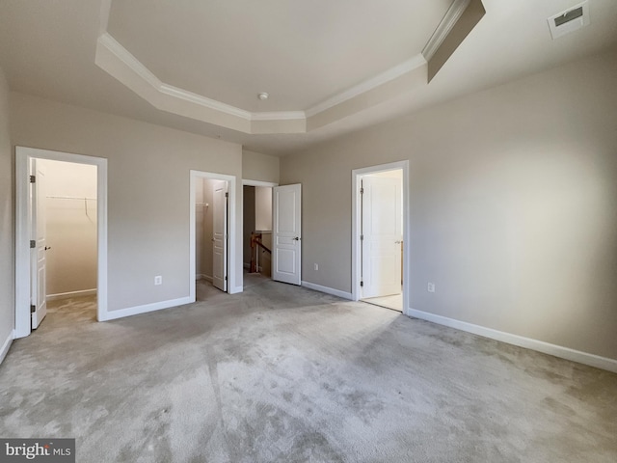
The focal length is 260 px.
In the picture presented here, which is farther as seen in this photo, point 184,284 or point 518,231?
point 184,284

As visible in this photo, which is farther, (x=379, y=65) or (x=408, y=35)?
(x=379, y=65)

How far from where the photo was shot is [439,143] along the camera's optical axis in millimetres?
3299

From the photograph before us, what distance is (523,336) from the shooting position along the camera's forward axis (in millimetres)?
2707

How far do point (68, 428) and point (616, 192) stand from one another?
441 centimetres

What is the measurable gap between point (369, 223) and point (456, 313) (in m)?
1.82

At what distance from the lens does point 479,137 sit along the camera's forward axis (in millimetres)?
2961

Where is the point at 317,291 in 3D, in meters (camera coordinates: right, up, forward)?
(0.17, -1.14, 4.94)

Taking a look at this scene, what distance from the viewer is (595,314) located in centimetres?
234

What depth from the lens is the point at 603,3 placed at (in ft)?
5.80

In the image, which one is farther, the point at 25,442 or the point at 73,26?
the point at 73,26

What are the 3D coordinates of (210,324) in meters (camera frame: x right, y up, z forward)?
(-1.24, -1.18, 3.30)

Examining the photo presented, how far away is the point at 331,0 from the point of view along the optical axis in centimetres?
200

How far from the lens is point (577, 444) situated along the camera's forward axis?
1.51m

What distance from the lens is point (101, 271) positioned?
134 inches

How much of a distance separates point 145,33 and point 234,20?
85 cm

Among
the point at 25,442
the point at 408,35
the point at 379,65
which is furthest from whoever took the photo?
the point at 379,65

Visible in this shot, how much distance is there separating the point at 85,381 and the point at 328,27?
11.7 feet

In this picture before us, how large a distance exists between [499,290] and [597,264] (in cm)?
80

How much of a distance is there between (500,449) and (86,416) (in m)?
2.54

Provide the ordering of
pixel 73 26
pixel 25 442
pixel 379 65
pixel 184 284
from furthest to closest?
pixel 184 284
pixel 379 65
pixel 73 26
pixel 25 442

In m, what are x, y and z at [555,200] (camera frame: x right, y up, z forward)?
(2.38, 0.30, 2.51)

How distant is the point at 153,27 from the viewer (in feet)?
7.41
